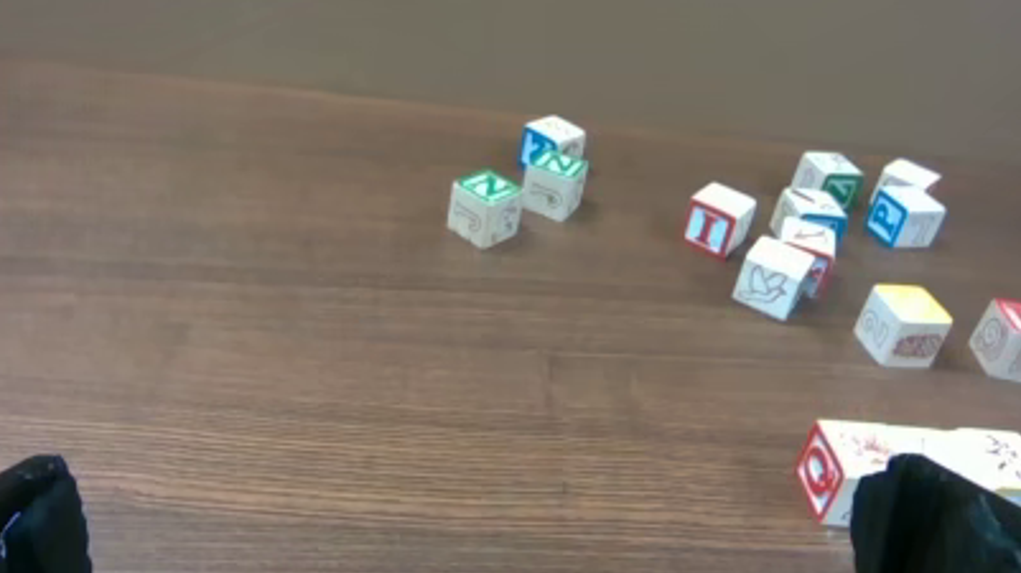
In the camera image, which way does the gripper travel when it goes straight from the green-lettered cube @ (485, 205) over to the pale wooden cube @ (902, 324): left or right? Right.
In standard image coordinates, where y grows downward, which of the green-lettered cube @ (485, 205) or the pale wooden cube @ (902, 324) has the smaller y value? The green-lettered cube.
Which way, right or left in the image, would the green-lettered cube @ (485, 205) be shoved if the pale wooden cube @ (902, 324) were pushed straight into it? Left.
